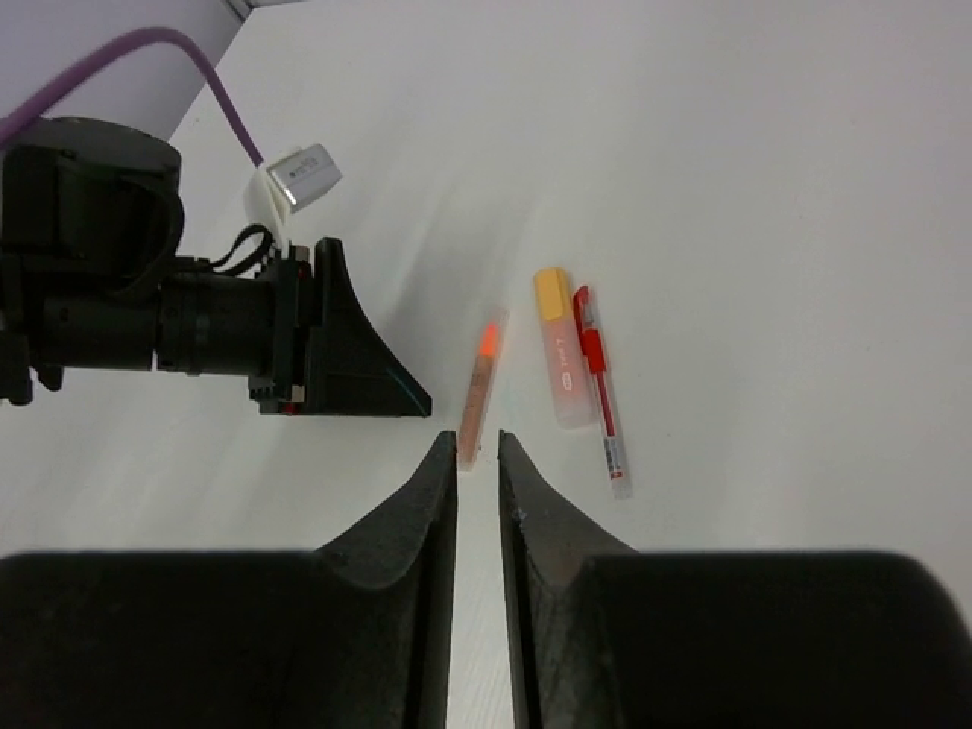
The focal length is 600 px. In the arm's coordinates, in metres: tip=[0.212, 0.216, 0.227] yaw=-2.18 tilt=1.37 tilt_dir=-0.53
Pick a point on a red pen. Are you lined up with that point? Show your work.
Red pen: at (585, 315)
Going straight down, the gripper lands at: (619, 574)
Offset right in the image ≈ -0.003 m
Offset up in the image ≈ 0.164 m
Image right, in the arm's axes = (cos(yaw), sin(yaw)) = (cos(-2.18), sin(-2.18)) = (-0.572, -0.820)
Image up, in the arm's axes = (-sin(yaw), cos(yaw)) = (0.820, -0.572)
Move = offset right * image right + offset up * image up = -0.003 * (-0.572, -0.820) + 0.164 * (0.820, -0.572) = (0.136, -0.091) m
Target = tip + move = (0.212, 0.216) + (0.136, -0.091) = (0.348, 0.125) m
Length of the move = sqrt(0.136^2 + (-0.091)^2) = 0.164 m
Lined up (within 0.02 m)? 0.164 >= 0.02, so no
